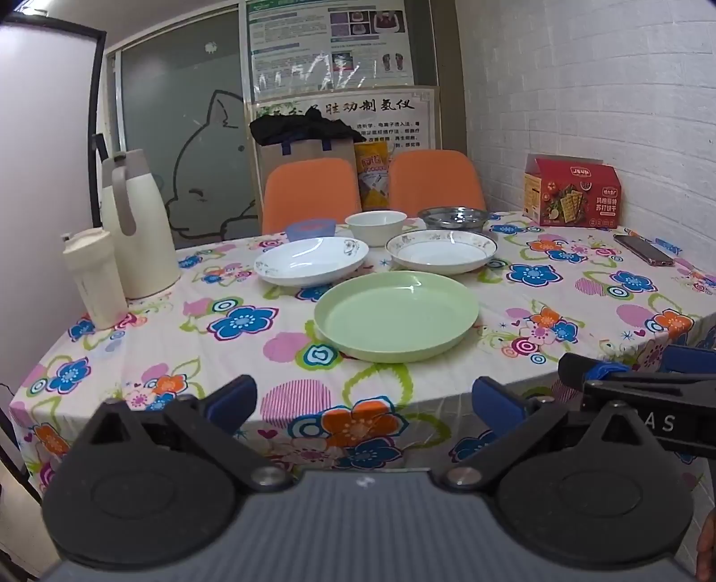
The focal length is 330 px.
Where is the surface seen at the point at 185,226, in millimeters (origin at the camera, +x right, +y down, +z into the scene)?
(-1031, -398, 1628)

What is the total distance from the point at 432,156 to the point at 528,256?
80.4 cm

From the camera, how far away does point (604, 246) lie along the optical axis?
21.46 inches

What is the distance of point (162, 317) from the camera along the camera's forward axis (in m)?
0.42

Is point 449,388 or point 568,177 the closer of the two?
point 449,388

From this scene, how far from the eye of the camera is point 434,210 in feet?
2.20

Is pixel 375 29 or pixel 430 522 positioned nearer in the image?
pixel 430 522

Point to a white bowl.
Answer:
(376, 227)

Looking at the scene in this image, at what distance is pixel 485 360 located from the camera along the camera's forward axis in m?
0.29

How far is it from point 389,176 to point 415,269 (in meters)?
0.83

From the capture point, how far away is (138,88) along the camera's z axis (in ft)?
4.04

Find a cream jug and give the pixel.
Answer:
(136, 228)

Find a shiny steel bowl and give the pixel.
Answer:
(454, 218)

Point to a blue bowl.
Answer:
(310,228)

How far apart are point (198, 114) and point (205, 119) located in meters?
0.05

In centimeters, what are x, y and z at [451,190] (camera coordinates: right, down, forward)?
(30.7, -40.3, 118.5)

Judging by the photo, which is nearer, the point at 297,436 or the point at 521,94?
the point at 297,436

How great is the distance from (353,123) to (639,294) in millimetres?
1470

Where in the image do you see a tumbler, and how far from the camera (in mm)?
(95, 276), 364 mm

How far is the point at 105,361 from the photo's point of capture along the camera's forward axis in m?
0.32

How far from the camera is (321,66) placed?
1324 millimetres

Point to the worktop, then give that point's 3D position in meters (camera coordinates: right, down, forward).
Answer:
(134, 353), at (-0.296, 0.070, 0.338)

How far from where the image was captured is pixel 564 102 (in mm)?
750
